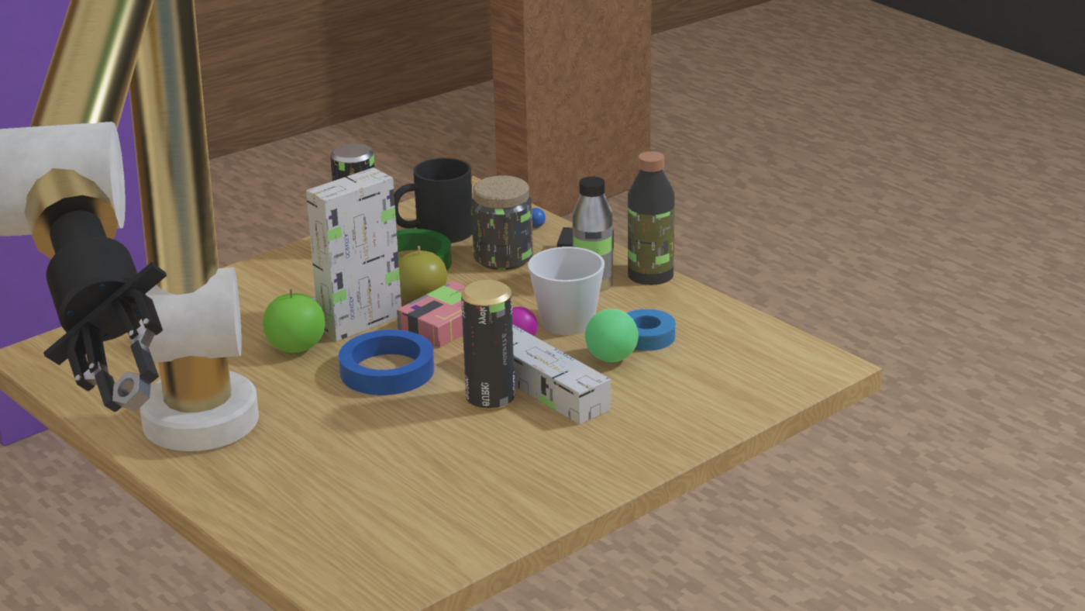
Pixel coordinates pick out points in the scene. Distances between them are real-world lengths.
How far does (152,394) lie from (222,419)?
9.7 centimetres

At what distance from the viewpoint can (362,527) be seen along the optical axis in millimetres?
1836

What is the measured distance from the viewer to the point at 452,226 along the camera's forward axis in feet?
7.790

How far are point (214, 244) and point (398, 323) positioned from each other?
31.3cm

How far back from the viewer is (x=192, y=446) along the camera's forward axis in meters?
1.955

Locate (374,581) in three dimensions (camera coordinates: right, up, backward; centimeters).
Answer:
(-15.6, -25.6, -175.9)

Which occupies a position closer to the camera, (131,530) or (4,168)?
(4,168)

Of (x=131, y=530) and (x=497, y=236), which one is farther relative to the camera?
(x=131, y=530)

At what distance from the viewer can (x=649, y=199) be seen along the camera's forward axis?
222.1 cm

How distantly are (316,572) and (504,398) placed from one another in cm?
33.6

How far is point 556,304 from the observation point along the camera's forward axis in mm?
2142

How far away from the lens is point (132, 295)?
4.909 ft

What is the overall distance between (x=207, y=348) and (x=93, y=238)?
16.04 inches

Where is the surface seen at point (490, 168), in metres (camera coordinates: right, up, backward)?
(-0.129, 0.337, -4.665)

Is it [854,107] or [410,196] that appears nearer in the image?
[410,196]

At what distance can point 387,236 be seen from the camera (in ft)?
7.082

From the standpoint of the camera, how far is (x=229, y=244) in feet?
14.175
